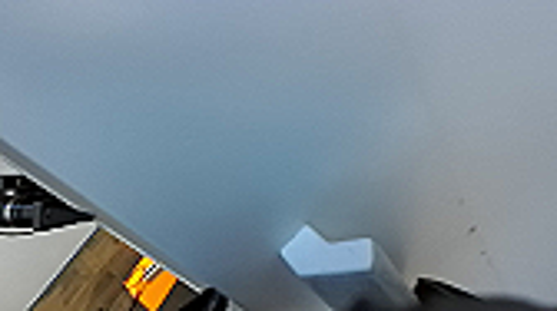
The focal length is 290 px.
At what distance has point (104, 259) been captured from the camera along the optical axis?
2461 mm

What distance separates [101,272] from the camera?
233.5 cm

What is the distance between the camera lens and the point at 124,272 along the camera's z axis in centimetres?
214.3

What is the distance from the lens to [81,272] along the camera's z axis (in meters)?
2.532

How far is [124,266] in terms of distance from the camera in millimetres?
2203

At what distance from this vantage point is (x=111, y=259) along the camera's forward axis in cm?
239.2
